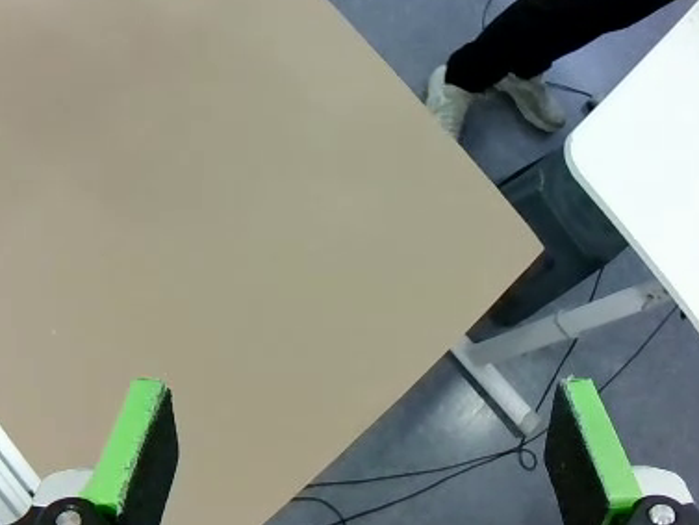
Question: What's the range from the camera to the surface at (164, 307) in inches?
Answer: approx. 25.6 inches

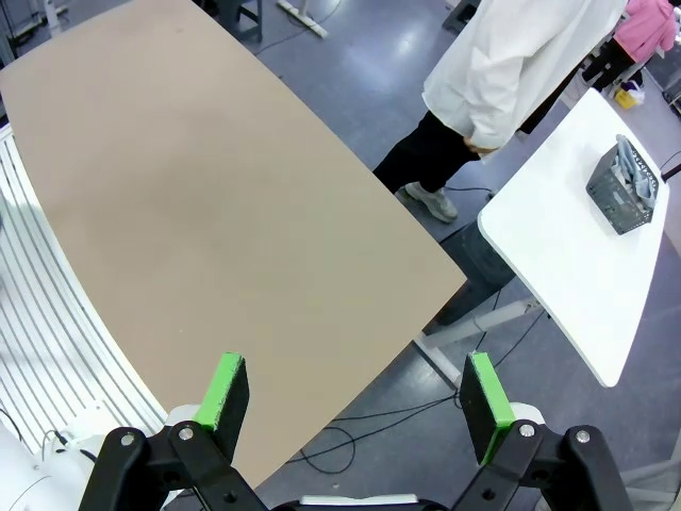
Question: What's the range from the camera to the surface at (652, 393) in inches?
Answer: approx. 77.5 inches

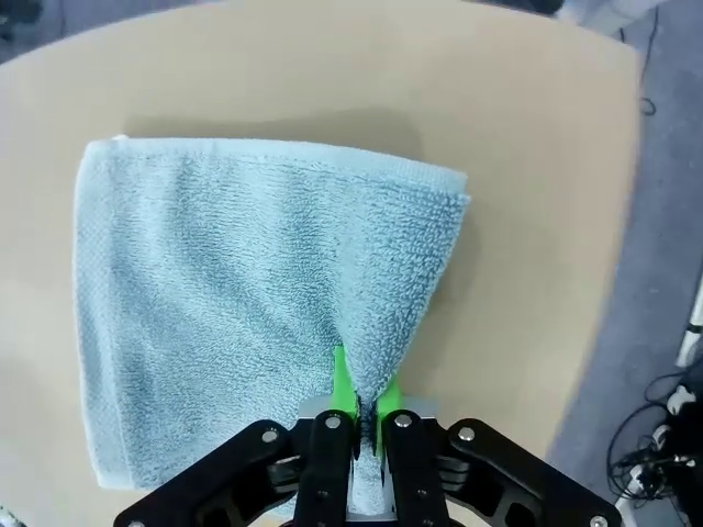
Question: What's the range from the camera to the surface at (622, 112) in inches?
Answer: approx. 5.1 inches

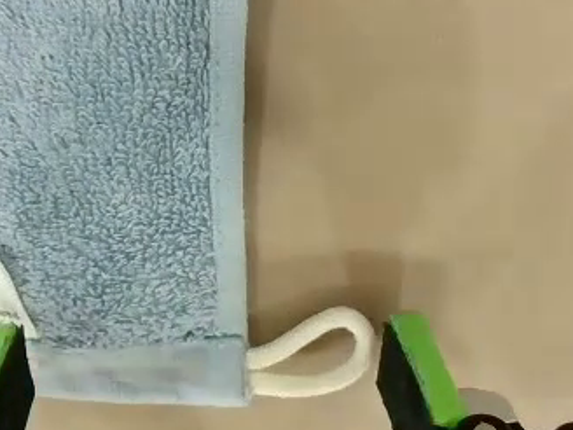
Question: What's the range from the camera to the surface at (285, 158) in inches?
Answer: approx. 5.3 inches

